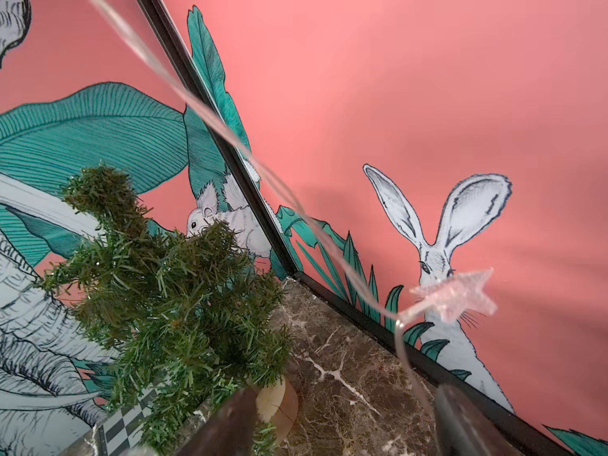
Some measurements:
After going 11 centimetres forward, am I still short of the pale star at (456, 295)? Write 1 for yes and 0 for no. 1
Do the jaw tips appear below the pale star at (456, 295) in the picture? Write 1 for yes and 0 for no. 1.
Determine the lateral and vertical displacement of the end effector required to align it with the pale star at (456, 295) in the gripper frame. Move the gripper 12.5 centimetres right and 8.8 centimetres down.
